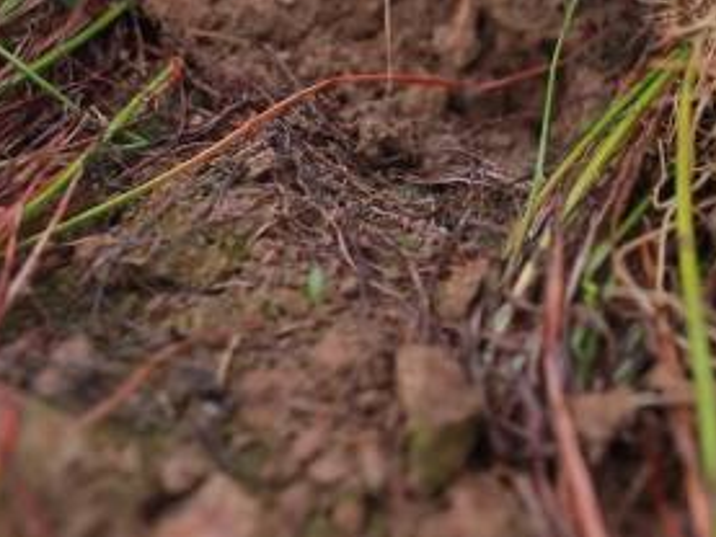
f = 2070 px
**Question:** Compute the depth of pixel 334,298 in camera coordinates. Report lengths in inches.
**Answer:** 18.6 inches

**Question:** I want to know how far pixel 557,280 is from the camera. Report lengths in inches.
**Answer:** 18.5 inches

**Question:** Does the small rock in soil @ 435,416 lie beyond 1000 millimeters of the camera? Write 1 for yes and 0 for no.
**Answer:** 0

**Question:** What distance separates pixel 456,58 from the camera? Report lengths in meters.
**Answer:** 0.563 meters

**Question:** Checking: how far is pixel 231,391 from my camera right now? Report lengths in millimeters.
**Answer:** 447 millimeters

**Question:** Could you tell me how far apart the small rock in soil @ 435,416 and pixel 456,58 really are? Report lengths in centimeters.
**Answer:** 14.9 centimeters

